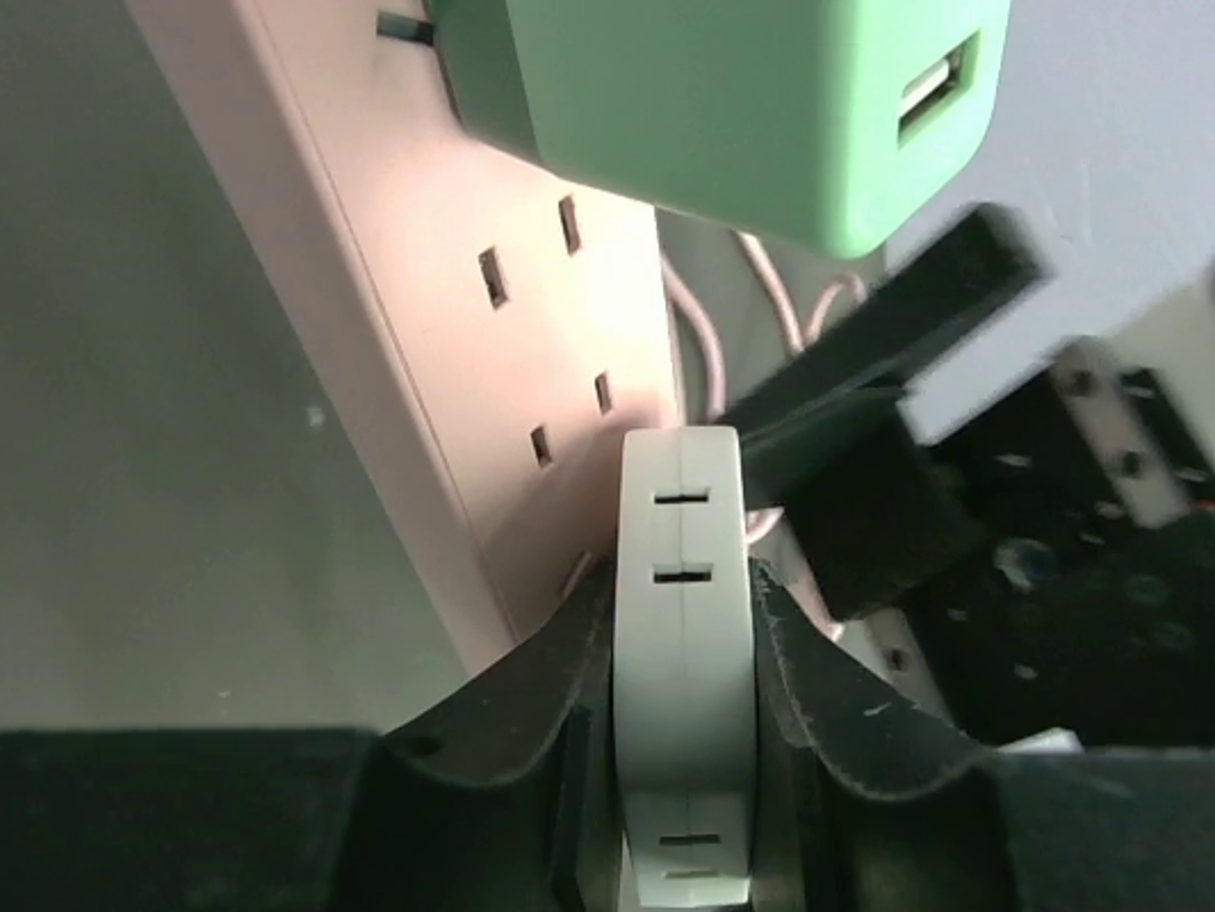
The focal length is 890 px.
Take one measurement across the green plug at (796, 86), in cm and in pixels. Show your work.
Real size: about 5.5 cm
Opposite edges: (450, 86), (995, 86)
Size in pixels = 995 - 450 = 545 px
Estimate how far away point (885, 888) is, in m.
0.052
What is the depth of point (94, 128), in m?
0.179
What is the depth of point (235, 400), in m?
0.208
